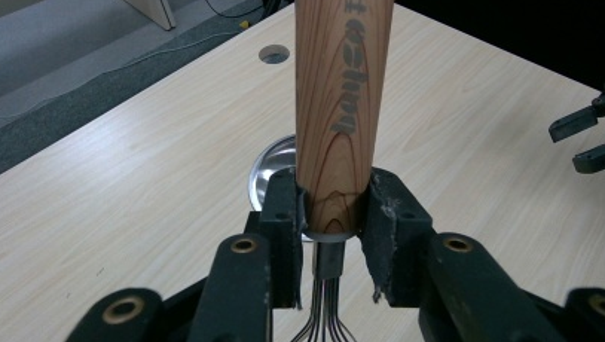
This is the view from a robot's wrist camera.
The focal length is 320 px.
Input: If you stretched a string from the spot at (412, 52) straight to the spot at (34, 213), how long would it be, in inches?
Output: 21.6 in
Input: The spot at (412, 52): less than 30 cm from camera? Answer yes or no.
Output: no
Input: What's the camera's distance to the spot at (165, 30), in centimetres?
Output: 166.2 cm
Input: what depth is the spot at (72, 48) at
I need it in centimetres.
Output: 158.8 cm
